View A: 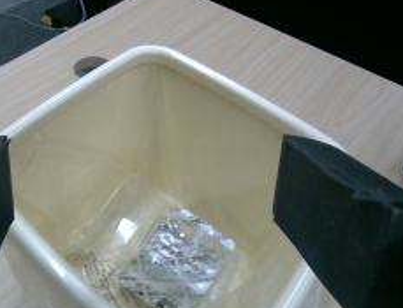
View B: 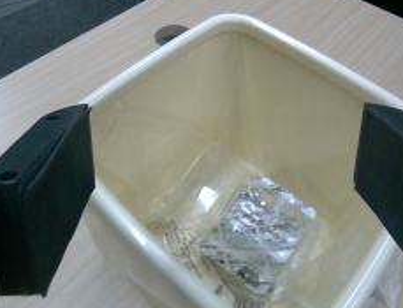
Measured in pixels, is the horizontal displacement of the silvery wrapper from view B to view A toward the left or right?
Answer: left
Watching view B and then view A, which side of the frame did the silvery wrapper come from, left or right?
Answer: right
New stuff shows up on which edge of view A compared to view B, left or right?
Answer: right
